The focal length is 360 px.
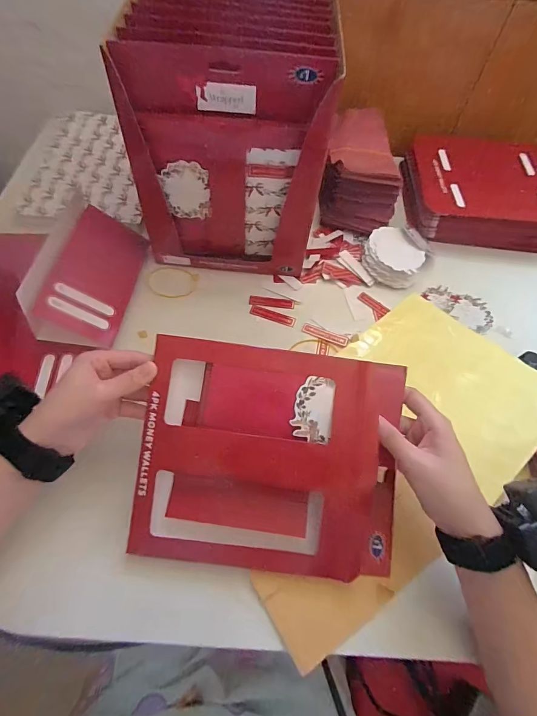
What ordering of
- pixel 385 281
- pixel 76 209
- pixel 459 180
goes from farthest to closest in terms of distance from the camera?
pixel 459 180
pixel 385 281
pixel 76 209

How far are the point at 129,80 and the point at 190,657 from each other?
0.587 metres

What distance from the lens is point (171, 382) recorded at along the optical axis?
1.047ft

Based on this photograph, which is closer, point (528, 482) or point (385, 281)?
point (528, 482)

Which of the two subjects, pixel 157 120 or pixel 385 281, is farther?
pixel 385 281

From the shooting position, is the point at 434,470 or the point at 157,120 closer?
the point at 434,470

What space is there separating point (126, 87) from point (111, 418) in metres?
0.295

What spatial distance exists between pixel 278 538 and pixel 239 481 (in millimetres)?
60

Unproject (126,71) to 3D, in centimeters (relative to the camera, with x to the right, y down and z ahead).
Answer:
(-12.2, -24.7, 30.8)

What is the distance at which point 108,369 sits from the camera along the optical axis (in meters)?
0.322

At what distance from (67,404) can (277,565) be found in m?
0.229

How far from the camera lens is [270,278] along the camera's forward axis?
1.649ft

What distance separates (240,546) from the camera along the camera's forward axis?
32.0 cm

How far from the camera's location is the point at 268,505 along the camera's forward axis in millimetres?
326

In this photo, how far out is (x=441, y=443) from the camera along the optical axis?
0.945 ft

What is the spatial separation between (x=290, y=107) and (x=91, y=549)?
17.42 inches

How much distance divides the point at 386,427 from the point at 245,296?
260 mm

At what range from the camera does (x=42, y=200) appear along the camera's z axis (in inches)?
20.60

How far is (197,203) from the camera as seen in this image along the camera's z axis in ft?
1.365

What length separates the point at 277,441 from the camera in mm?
336

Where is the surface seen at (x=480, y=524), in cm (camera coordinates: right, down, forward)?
(15.8, 12.4, 26.6)

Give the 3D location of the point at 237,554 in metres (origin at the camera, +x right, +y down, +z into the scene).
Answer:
(-0.028, 0.176, 0.319)

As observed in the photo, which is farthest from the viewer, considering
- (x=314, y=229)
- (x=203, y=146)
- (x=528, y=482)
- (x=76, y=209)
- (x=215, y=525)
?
(x=314, y=229)
